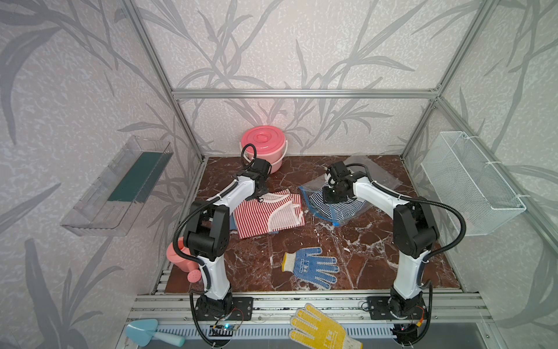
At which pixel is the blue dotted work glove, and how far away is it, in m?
(306, 264), 0.846 m
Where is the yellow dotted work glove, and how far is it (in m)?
(326, 331), 0.706 m
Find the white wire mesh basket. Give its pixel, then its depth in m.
(485, 201), 0.615 m
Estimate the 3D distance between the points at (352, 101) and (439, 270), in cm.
80.0
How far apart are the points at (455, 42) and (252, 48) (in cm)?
78.6
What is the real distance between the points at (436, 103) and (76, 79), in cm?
128.9
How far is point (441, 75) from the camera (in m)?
0.916
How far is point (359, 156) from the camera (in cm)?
122.1
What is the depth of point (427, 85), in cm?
95.5
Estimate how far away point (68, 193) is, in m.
0.547
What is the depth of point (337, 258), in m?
0.866
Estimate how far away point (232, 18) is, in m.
0.764
